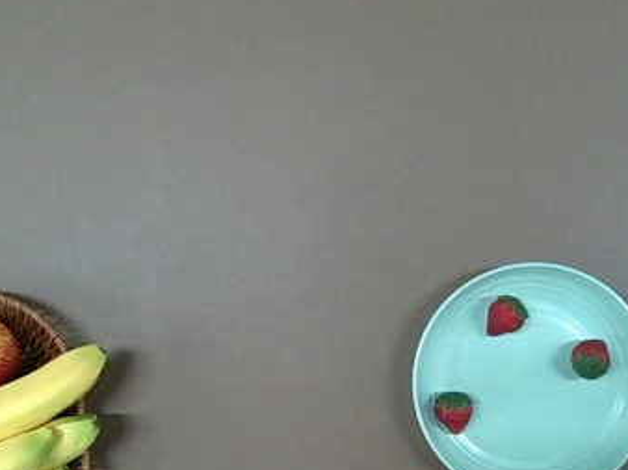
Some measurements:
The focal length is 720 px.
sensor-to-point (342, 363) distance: 617 millimetres.
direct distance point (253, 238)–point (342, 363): 133 millimetres.
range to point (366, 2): 644 millimetres.
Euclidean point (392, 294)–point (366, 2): 253 millimetres.
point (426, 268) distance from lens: 620 millimetres.
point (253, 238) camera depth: 633 millimetres.
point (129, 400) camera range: 627 millimetres.
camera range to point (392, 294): 620 millimetres.
